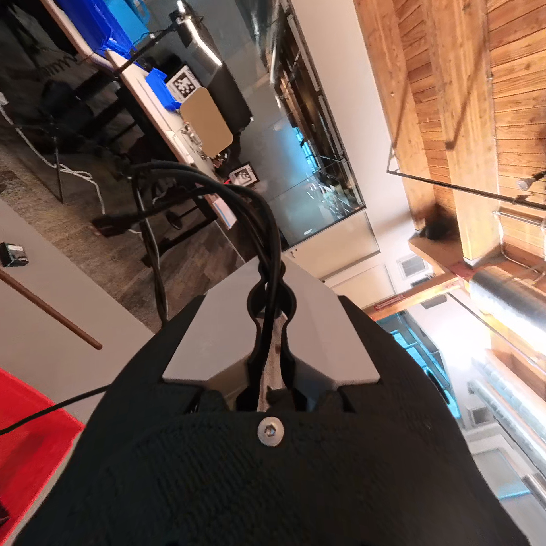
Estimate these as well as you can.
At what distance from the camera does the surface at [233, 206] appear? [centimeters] Roughly 11.4 cm from the viewpoint.
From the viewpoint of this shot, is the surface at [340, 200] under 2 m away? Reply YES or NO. NO
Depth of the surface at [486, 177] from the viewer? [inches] Close to 98.6 in.
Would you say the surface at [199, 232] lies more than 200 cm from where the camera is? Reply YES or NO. YES
